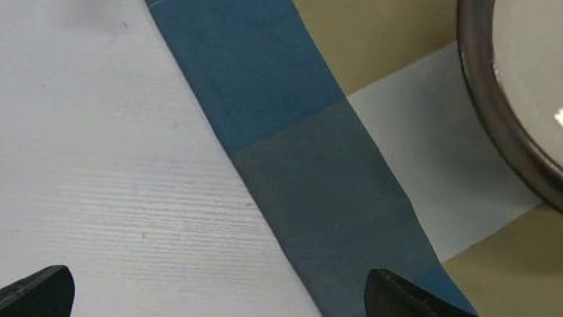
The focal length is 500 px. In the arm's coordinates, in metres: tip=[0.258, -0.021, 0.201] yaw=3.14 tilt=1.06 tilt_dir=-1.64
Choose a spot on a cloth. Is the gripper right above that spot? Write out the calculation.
Cloth: pixel (306, 25)
Where the gripper would land: (199, 295)
Error right in the image ≈ 0.075 m
Error up in the image ≈ 0.195 m
Image right, in the arm's axes = (cos(yaw), sin(yaw)) = (cos(3.14), sin(3.14)) = (-1.000, 0.002)
Image up, in the arm's axes = (-sin(yaw), cos(yaw)) = (-0.002, -1.000)
Move = error right · image right + error up · image up = 0.075 · (-1.000, 0.002) + 0.195 · (-0.002, -1.000) = (-0.075, -0.195) m
New position = tip + move = (0.258, -0.021) + (-0.075, -0.195) = (0.183, -0.216) m
Distance to move = √((-0.075)² + (-0.195)²) = 0.209 m
Lined up (within 0.02 m)? 0.209 ≥ 0.02, so no
